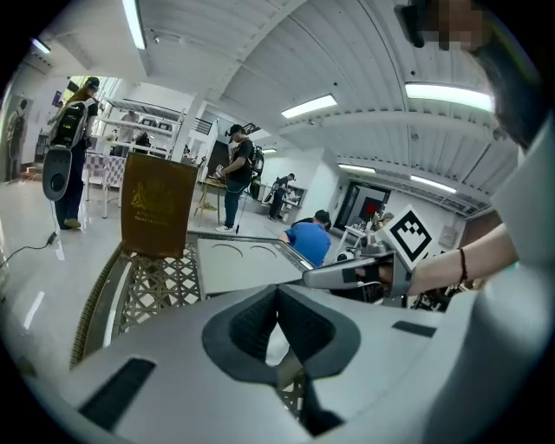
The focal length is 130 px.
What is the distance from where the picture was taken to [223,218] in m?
2.539

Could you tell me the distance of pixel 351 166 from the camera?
131.98 inches

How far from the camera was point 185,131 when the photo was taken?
2.244 metres

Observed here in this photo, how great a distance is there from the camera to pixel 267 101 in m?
2.298

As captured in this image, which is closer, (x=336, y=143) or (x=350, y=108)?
(x=350, y=108)

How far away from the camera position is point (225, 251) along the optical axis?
31.0 cm

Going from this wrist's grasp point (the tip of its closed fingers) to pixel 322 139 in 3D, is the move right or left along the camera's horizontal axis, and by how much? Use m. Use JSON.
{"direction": "right", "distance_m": 1.292}

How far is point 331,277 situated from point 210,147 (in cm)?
553.4

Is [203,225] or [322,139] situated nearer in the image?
[203,225]

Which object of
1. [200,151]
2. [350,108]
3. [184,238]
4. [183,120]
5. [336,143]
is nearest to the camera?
[184,238]

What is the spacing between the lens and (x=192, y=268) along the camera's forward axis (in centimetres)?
28.0

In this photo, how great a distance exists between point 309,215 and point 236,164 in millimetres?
3271

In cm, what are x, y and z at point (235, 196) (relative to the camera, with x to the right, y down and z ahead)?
(-62.0, -37.8, 191.1)

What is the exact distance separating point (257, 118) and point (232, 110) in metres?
0.706

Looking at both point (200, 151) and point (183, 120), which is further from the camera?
point (200, 151)

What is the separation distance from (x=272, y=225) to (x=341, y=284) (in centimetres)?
333.5

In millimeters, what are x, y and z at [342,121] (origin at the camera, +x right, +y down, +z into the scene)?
(1263, -1893, 1968)

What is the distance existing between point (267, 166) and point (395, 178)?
471.4 cm

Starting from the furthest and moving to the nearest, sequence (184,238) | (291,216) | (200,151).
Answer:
(200,151)
(291,216)
(184,238)

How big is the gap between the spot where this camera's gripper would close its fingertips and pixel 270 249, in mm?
300

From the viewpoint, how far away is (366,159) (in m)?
3.235

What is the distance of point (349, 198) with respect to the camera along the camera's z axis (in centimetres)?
503.0

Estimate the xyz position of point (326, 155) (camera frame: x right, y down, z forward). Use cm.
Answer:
(158.4, -208.2, 373.2)

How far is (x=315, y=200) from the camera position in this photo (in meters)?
4.237

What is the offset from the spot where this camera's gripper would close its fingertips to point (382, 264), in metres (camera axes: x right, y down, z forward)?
(0.129, 0.002, 0.027)

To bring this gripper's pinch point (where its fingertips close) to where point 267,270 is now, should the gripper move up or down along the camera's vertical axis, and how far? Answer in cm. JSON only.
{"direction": "down", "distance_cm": 6.2}

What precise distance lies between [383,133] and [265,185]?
3936 millimetres
